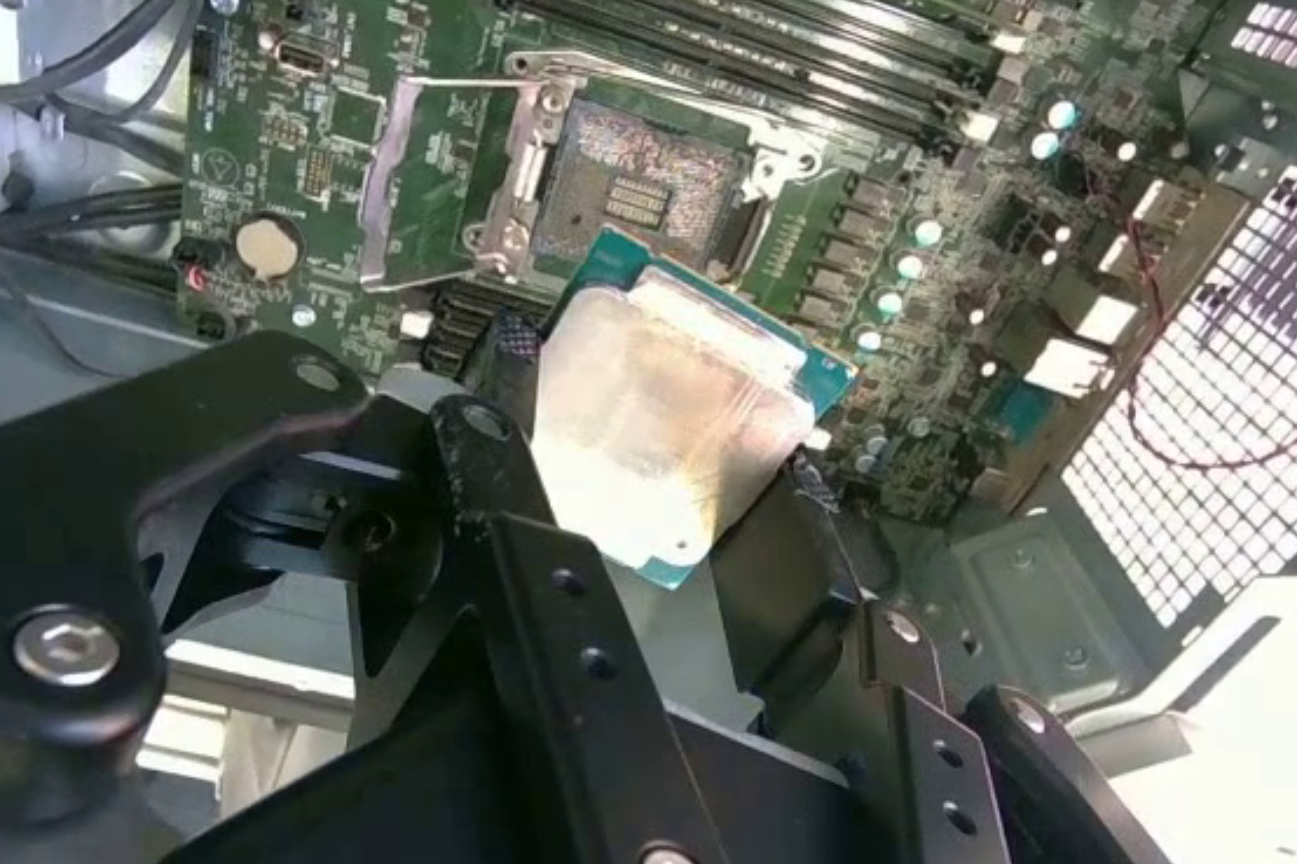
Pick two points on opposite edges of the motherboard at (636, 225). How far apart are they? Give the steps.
Physical size: about 32.3 cm
Edges: (186, 225), (1204, 225)
Apparent size = 1204 - 186 = 1018 px
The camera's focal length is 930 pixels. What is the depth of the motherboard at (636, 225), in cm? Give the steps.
Depth = focal length * physical size / apparent size = 930 * 32.3 / 1018 = 29.5 cm
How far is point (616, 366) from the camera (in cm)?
13.8
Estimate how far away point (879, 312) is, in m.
0.321
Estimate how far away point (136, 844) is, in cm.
6.1
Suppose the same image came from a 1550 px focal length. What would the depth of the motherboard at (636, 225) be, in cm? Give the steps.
Depth = focal length * physical size / apparent size = 1550 * 32.3 / 1018 = 49.2 cm
